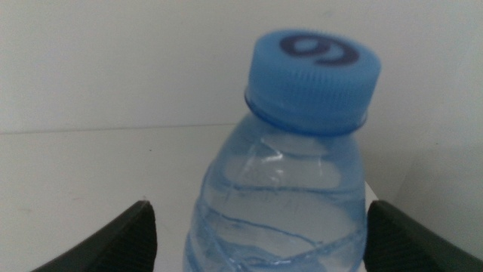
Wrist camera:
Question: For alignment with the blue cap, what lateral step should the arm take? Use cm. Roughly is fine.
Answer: 6 centimeters to the right.

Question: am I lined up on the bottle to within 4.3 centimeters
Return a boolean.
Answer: False

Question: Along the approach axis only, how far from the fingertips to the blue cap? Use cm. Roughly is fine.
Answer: 23 centimeters.

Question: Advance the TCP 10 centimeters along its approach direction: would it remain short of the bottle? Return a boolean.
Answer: True

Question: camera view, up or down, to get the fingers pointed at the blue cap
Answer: Up.

